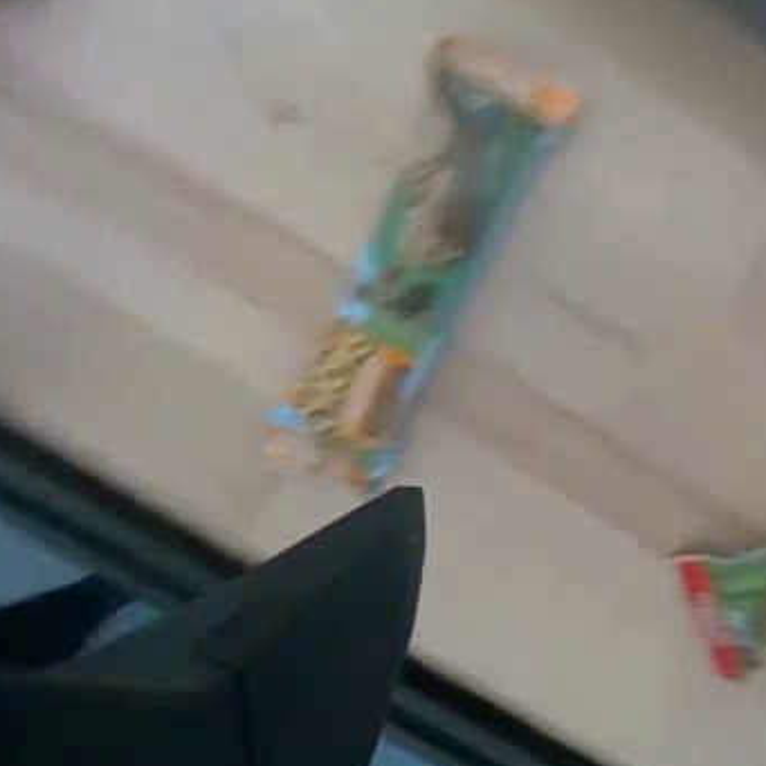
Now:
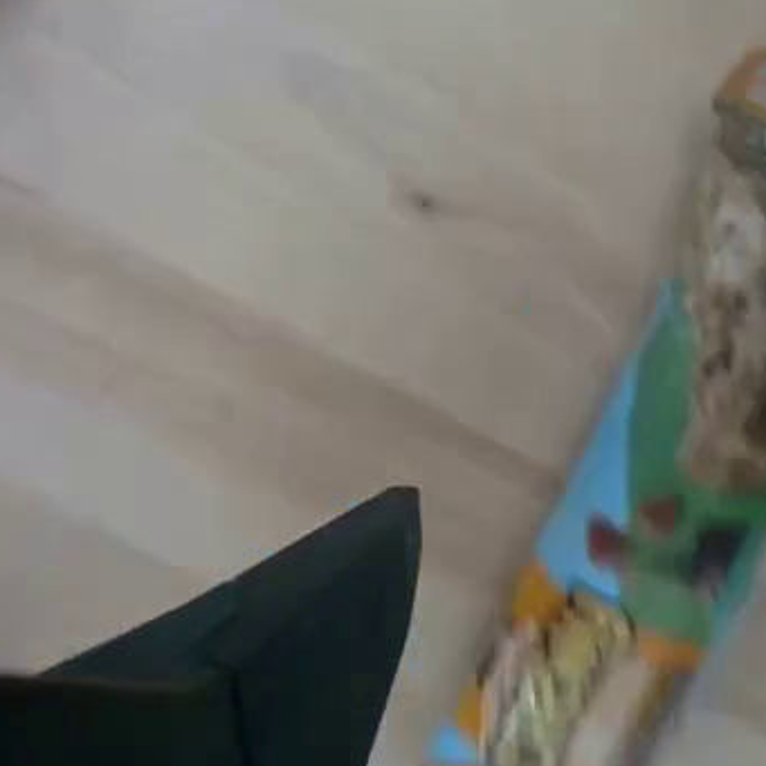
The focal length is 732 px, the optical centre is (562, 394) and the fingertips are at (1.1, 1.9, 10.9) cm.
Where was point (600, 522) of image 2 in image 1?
[364, 283]
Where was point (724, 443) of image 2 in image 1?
[424, 238]
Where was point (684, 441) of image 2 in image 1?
[400, 237]
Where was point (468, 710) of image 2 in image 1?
[292, 395]
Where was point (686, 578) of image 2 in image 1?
[404, 314]
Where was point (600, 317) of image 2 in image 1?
[378, 174]
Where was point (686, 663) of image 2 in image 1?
[404, 365]
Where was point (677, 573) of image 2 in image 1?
[399, 311]
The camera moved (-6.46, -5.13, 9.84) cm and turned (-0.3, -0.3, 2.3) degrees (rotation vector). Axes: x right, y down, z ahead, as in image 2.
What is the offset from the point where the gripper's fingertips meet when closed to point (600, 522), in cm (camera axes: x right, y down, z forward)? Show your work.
Same point in image 1: (364, 283)
Lens distortion: small
With the camera's turn undone = (364, 283) rotated by (0.3, 0.3, -2.3) degrees = (364, 287)
Parallax in x = 364 − 600 = -236 px
Pixels from centre = 364 − 562 = -198 px
Depth = (focal length × move right − pixels from centre × move ahead) ÷ parallax = (732 × (-6.46) − (-198) × 9.84) ÷ (-236) = (-4728.72 − (-1948.32)) ÷ (-236) = -2780.4 ÷ (-236) = 11.8 cm
Right of the camera = (x − centre x) × depth ÷ focal length = (600 − 562) × 11.8 ÷ 732 = 0.6 cm
Down from the camera = (y − centre y) × depth ÷ focal length = (522 − 394) × 11.8 ÷ 732 = 2.1 cm
From the fingertips = (right, down, depth) − fingertips = (0.6, 2.1, 11.8) − (1.1, 1.9, 10.9) = (-0.5, 0.2, 0.9) cm
Between the fingers? maybe
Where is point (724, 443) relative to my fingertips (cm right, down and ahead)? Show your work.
Same point in image 1: (424, 238)
Lens distortion: small
With the camera's turn undone = (424, 238) rotated by (0.3, 0.3, -2.3) degrees = (422, 240)
Parallax in x = 422 − 724 = -302 px
Pixels from centre = 422 − 562 = -140 px
Depth = (focal length × move right − pixels from centre × move ahead) ÷ parallax = (732 × (-6.46) − (-140) × 9.84) ÷ (-302) = (-4728.72 − (-1377.6)) ÷ (-302) = -3351.12 ÷ (-302) = 11.1 cm
Right of the camera = (x − centre x) × depth ÷ focal length = (724 − 562) × 11.1 ÷ 732 = 2.5 cm
Down from the camera = (y − centre y) × depth ÷ focal length = (443 − 394) × 11.1 ÷ 732 = 0.7 cm
From the fingertips = (right, down, depth) − fingertips = (2.5, 0.7, 11.1) − (1.1, 1.9, 10.9) = (1.4, -1.2, 0.2) cm
Between the fingers? maybe
